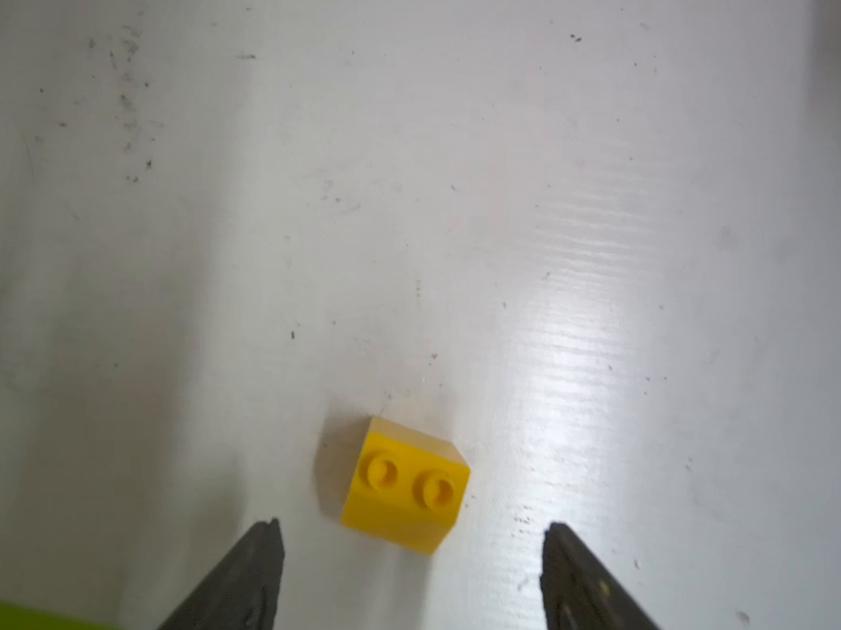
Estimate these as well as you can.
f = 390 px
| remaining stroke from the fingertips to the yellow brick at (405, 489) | 0.013 m. |
